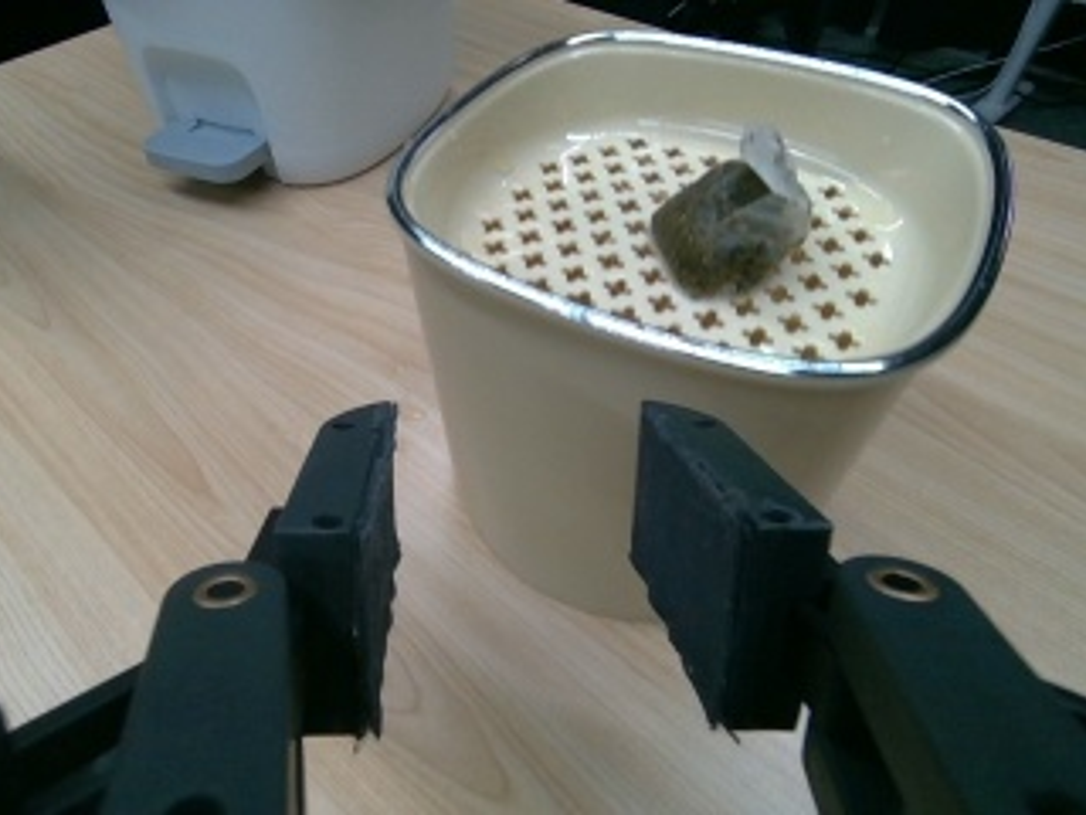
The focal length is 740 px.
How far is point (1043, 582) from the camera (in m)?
0.248
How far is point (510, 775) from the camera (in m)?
0.216
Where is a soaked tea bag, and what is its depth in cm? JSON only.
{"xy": [731, 222], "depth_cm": 19.5}
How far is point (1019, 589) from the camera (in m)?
0.247
